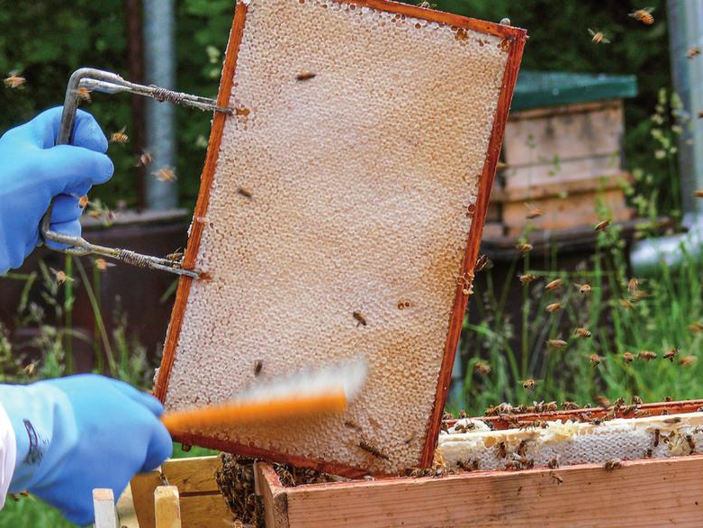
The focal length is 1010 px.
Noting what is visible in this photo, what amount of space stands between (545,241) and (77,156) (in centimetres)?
253

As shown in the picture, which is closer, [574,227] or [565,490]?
[565,490]

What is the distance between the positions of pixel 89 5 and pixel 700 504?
5445 mm

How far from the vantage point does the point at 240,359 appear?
1.63m

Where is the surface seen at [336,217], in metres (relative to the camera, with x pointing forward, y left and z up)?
(1.61, 0.02, 0.07)

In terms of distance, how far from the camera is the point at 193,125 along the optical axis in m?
5.84

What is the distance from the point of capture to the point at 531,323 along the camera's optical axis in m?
4.05

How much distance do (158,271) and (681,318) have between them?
6.99ft

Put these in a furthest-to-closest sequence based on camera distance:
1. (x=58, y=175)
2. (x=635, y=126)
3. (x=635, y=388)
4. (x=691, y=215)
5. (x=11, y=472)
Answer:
(x=635, y=126)
(x=691, y=215)
(x=635, y=388)
(x=58, y=175)
(x=11, y=472)

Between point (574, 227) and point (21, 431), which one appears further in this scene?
point (574, 227)

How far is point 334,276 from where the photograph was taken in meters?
1.63

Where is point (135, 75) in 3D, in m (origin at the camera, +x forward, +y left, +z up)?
(4.61, 0.99, 0.86)

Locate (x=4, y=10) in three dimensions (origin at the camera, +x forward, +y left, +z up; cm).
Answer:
(603, 207, 151)

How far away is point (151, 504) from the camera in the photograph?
5.85 ft

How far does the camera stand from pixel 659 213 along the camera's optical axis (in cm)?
671

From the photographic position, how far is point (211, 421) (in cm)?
161

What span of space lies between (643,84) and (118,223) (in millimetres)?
3906

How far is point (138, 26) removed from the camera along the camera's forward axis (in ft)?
15.1

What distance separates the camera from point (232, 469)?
1.80 metres

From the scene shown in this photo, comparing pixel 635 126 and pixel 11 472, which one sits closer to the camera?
pixel 11 472

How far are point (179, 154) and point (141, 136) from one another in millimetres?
1668

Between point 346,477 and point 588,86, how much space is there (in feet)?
8.79

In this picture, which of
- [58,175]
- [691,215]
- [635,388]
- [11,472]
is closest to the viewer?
[11,472]
